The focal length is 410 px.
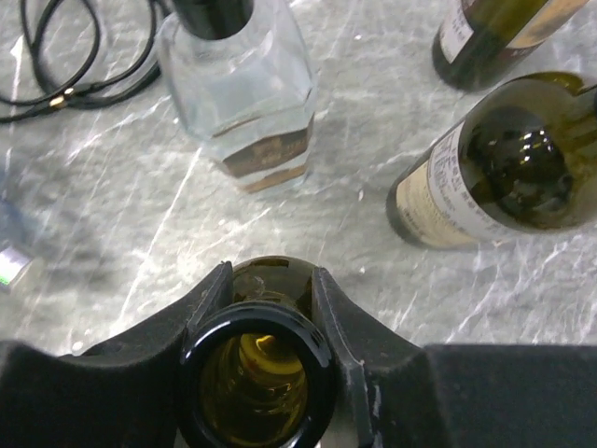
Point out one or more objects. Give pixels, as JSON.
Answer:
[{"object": "wine bottle", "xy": [258, 378]}]

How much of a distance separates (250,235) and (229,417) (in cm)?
27.8

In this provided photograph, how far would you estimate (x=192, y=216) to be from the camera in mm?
371

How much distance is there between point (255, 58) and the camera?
163 mm

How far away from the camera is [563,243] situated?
366 millimetres

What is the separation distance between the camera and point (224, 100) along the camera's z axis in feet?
0.568

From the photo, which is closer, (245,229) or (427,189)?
(427,189)

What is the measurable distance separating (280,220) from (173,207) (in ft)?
0.327

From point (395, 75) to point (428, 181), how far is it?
0.607ft

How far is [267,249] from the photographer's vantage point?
36.7 cm

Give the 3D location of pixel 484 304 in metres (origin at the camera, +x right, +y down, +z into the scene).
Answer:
(0.164, 0.071, 0.361)

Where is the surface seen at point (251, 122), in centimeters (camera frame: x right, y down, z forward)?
(-2.2, -4.7, 18.6)

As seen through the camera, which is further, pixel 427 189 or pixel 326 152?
pixel 326 152

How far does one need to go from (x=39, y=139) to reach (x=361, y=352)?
0.417m

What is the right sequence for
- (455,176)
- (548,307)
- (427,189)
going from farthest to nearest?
(548,307)
(427,189)
(455,176)

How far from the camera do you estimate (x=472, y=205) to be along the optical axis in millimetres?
197

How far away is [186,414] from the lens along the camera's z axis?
8.3 cm

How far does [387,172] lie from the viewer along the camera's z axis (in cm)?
37.4
